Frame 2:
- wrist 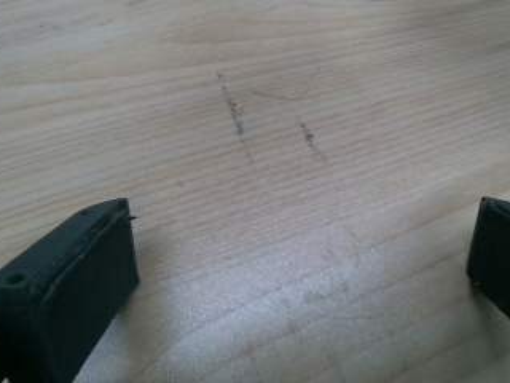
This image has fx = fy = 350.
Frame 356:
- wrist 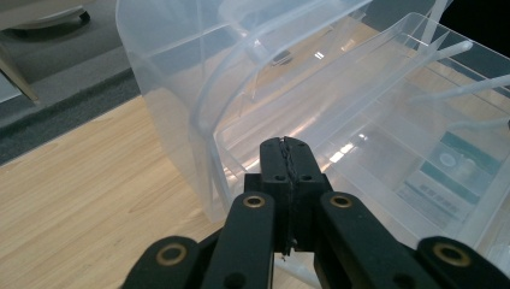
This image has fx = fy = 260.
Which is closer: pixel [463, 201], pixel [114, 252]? Pixel [114, 252].
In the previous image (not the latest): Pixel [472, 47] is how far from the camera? About 5.2 inches.
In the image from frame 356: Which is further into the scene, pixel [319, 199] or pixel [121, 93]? Pixel [121, 93].
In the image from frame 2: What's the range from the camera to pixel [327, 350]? About 3.4 inches.
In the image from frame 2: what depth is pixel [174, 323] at About 3.6 inches.
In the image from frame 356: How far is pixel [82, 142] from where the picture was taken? About 16.0 inches.
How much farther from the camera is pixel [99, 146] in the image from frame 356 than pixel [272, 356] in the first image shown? 12.4 inches.
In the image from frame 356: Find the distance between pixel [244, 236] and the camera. About 2.4 inches.
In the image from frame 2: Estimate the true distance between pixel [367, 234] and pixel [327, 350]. About 1.4 inches.
